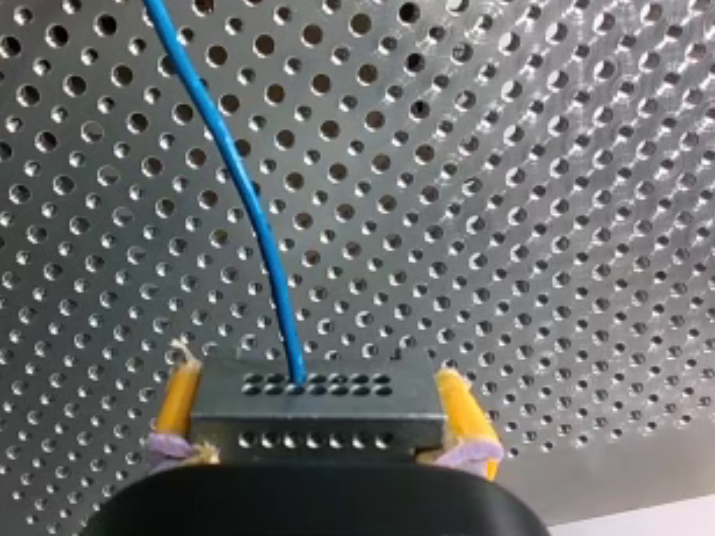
### Tell me: the spot at (690, 409) or the spot at (221, 175), which is nearer the camera? Answer in a sentence.
Of the spot at (690, 409) and the spot at (221, 175), the lower depth value goes to the spot at (221, 175).

### what depth is the spot at (293, 186) at
Answer in a sentence.
Looking through the camera, the spot at (293, 186) is about 31.6 centimeters away.

### Which is farther away in this picture, the spot at (33, 15) or the spot at (574, 114)? Answer in a sentence.
Between the spot at (33, 15) and the spot at (574, 114), the object deeper in the scene is the spot at (574, 114).

### Let me know the depth of the spot at (511, 73). Answer in a sentence.
The spot at (511, 73) appears at a camera distance of 30.0 centimeters.

### Quick one: depth of the spot at (421, 121)? Answer in a sentence.
The spot at (421, 121) has a depth from the camera of 30.5 centimeters.

